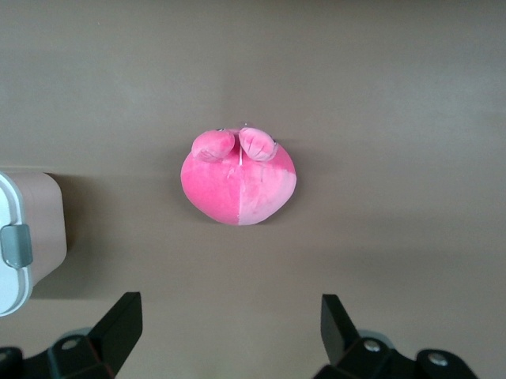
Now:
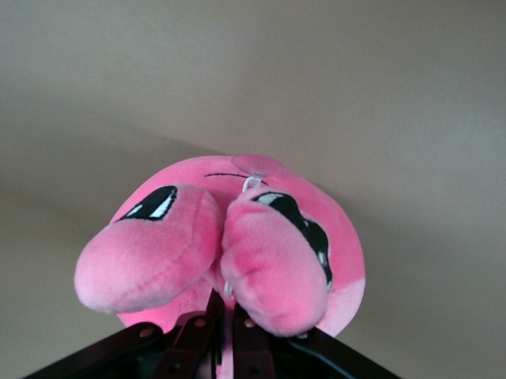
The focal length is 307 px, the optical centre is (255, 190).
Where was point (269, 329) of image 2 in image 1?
moved
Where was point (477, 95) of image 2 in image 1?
[336, 63]
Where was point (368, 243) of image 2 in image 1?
[310, 153]
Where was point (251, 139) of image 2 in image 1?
[234, 118]
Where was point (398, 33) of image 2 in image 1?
[287, 47]
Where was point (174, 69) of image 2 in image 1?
[189, 97]
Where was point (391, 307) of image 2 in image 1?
[336, 184]
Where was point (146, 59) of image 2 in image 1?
[175, 97]
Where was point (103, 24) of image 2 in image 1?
[152, 87]
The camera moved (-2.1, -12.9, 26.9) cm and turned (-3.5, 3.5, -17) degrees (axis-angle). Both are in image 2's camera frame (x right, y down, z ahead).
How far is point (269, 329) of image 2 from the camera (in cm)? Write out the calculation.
Same point in image 1: it moved, so can't triangulate
Depth ~ 10.6 cm
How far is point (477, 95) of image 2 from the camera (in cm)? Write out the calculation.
Same point in image 1: (336, 63)
Lens distortion: small
Corrected for the turn = (336, 63) rotated by (3.5, -3.5, 17) degrees = (355, 70)
Parallax in x = 355 - 477 = -122 px
Pixels from centre = 355 - 255 = 100 px
Depth = (focal length * move right - pixels from centre * move ahead) / parallax = (307 * (-2.1) - 100 * 26.9) / (-122) = (-644.7 - 2690) / (-122) = -3334.7 / (-122) = 27.3 cm
